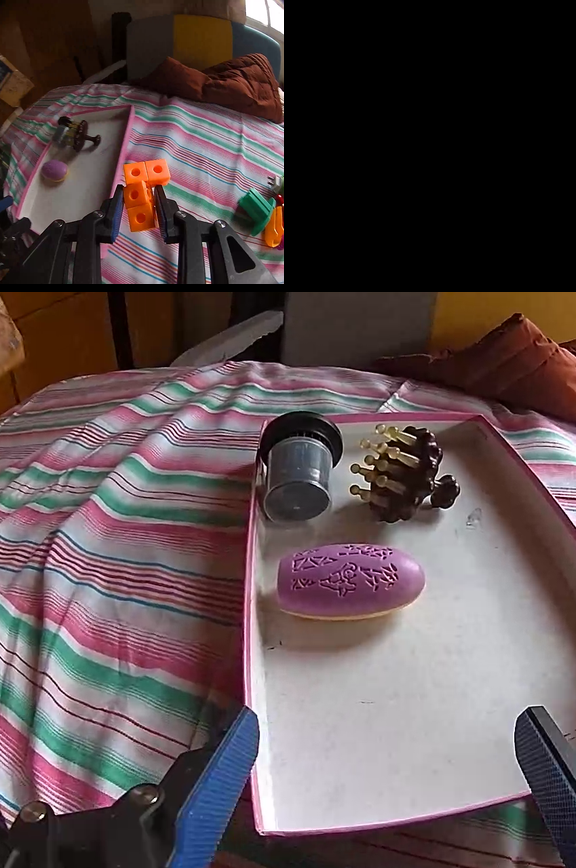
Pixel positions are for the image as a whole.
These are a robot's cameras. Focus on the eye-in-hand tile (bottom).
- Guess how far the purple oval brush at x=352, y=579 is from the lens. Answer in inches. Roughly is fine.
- About 8 in
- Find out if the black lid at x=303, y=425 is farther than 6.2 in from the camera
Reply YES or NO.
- YES
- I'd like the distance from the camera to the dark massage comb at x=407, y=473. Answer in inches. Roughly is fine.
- About 9 in
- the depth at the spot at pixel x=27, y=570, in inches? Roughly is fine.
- About 11 in
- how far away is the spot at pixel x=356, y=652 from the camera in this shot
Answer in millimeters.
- About 196 mm
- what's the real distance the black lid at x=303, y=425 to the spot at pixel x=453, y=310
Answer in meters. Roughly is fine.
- About 0.80 m
